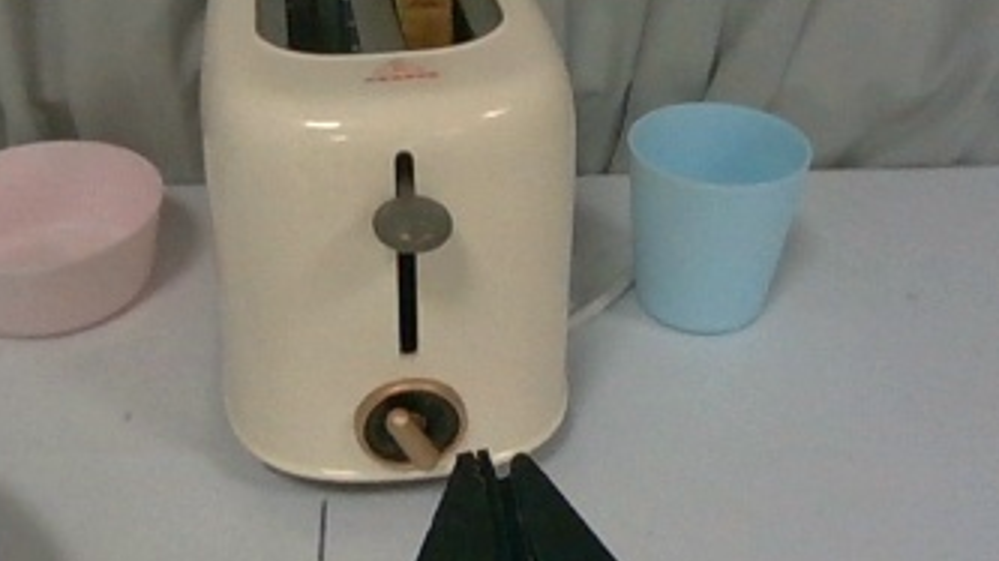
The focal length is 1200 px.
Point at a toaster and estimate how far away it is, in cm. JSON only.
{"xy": [391, 181], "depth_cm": 37.9}
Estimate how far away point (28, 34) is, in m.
0.588
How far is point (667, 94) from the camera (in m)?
0.613
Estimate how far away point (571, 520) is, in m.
0.086
